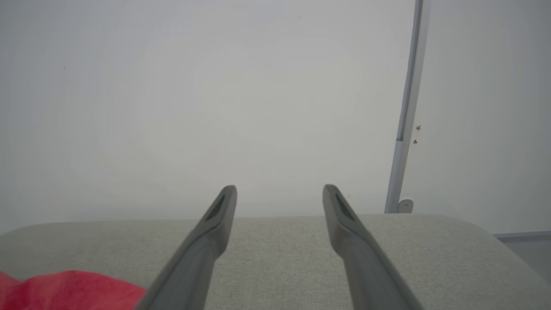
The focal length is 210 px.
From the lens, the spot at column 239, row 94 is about 49.8 centimetres away.
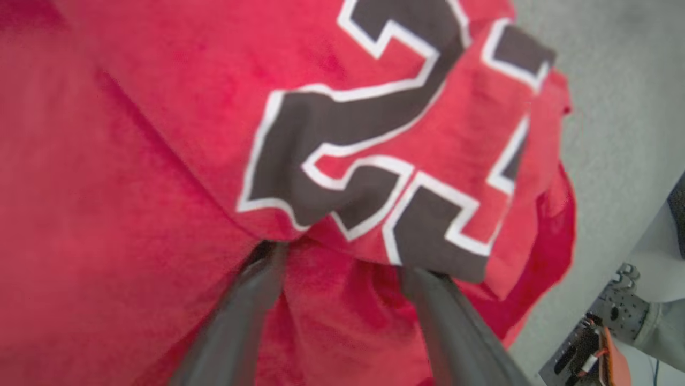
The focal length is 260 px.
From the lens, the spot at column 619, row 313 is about 40.4 centimetres away.
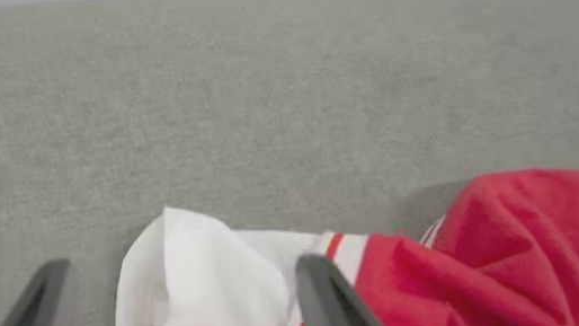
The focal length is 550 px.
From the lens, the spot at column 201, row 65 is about 34.2 centimetres away.
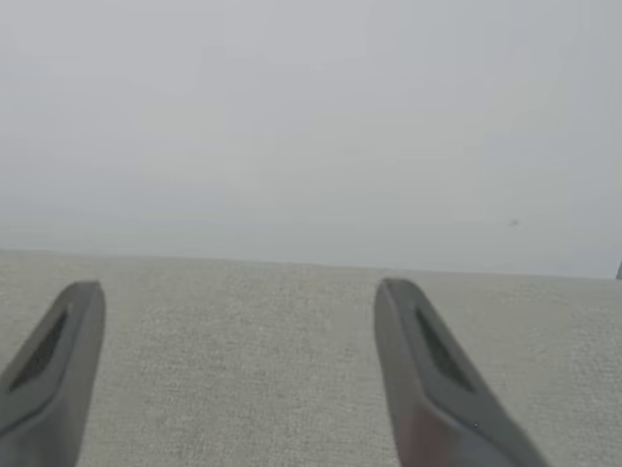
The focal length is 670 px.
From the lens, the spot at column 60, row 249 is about 63.1 centimetres away.
